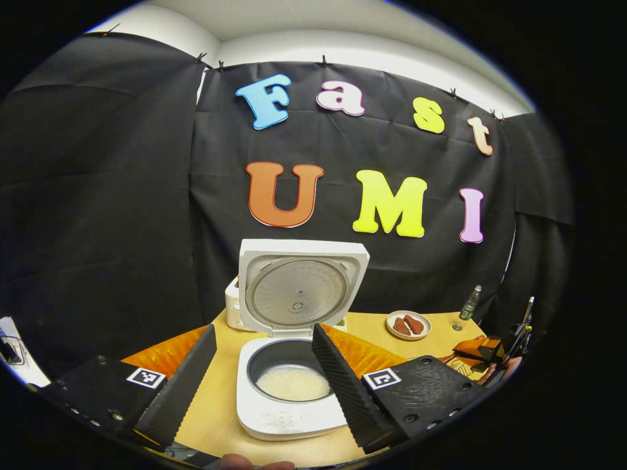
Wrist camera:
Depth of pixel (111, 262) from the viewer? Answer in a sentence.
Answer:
The camera is 0.437 m from pixel (111, 262).
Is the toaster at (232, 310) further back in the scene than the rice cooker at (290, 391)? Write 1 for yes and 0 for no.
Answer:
1
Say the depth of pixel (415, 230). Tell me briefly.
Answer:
Maybe 0.833 m.
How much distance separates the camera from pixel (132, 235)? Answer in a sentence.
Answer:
Its depth is about 0.515 m.
